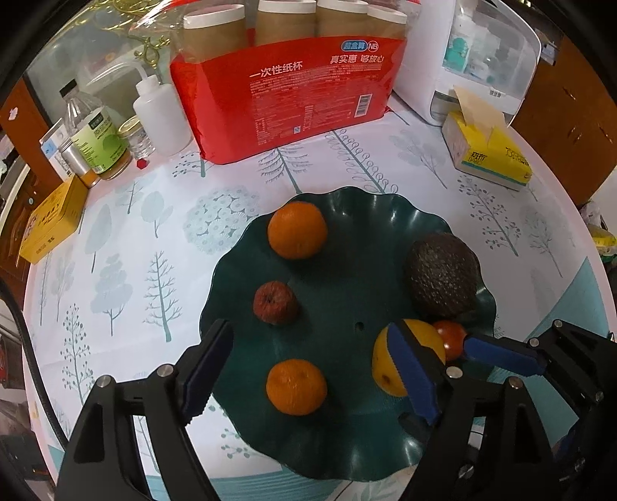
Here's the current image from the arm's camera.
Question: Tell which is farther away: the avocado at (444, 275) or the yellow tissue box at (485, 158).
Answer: the yellow tissue box

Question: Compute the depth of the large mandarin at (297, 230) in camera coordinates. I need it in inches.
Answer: approx. 7 inches

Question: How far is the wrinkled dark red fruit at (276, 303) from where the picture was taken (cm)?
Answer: approx. 16 centimeters

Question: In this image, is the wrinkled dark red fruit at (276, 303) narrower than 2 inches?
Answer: yep

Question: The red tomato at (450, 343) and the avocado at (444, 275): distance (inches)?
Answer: approx. 2 inches

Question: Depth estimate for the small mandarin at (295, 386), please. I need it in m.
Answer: approx. 0.13 meters

